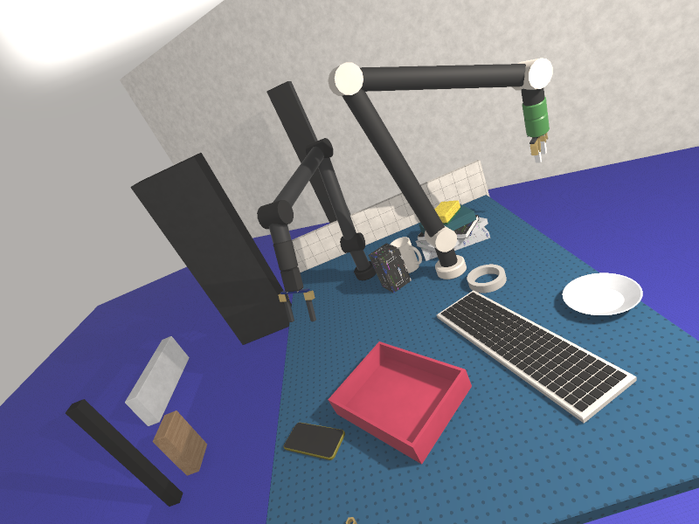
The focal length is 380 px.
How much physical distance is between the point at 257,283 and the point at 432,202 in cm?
167.5

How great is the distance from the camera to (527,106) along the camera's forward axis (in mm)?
1010

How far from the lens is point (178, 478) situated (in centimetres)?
211.6

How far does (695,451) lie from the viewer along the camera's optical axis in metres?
0.553

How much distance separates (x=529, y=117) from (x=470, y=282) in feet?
1.565

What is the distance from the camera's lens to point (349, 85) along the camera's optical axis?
0.885 metres

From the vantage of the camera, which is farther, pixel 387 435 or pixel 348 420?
pixel 348 420

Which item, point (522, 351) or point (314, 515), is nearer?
point (314, 515)

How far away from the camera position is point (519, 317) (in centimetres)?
88.9

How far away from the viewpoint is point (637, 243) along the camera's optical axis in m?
2.216

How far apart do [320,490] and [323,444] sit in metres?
0.095

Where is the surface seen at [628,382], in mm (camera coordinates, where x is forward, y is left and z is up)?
(663, -492, -213)

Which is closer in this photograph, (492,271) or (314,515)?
(314,515)

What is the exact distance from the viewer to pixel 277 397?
92.48 inches

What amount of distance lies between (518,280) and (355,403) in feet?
1.796

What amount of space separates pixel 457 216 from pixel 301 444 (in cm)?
86.0

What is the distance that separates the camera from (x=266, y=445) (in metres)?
2.054

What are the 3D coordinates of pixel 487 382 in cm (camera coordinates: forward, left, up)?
(79.4, -29.0, -25.5)

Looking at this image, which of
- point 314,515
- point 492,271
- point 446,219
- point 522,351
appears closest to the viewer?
point 314,515

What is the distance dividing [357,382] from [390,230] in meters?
0.818

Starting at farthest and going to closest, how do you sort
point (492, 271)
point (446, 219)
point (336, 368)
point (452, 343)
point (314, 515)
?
point (446, 219) > point (492, 271) > point (336, 368) > point (452, 343) > point (314, 515)

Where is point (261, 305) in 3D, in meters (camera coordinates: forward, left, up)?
(2.898, 0.676, -0.333)

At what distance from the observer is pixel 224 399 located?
255.2 cm
